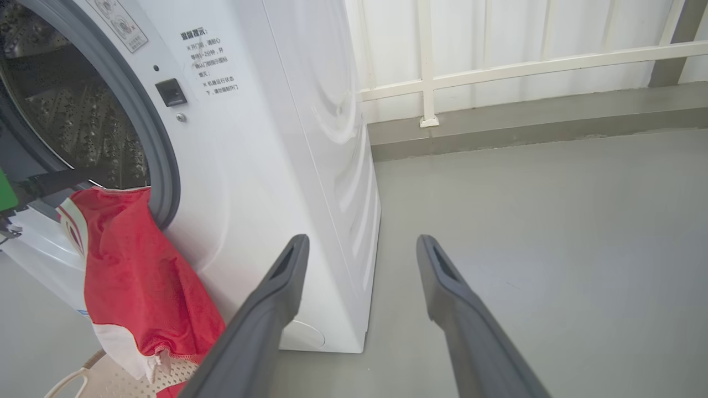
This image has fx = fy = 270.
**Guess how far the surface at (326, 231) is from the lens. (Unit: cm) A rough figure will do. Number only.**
31

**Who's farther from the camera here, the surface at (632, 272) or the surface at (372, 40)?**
surface at (372, 40)

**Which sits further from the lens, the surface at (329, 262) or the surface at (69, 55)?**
surface at (69, 55)

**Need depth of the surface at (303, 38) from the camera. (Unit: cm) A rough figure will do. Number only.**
28

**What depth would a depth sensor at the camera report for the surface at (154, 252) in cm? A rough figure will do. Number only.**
32

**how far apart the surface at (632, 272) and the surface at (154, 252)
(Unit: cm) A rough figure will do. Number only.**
74

